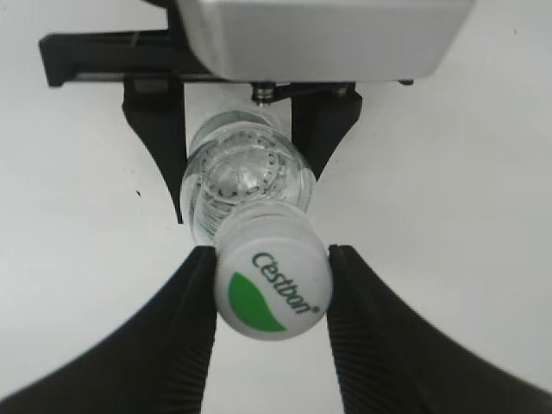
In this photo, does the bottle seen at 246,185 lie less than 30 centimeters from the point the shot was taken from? Yep.
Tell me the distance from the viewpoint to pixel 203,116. Approximately 25.7 centimeters.
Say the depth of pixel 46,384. Approximately 6.2 centimeters.
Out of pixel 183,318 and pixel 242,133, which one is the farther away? Pixel 242,133.
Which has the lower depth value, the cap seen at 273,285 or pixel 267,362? The cap seen at 273,285.
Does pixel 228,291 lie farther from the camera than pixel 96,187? Nope.
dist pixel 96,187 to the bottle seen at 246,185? Approximately 14.1 centimeters.
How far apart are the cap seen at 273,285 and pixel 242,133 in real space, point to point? Approximately 7.9 centimeters.
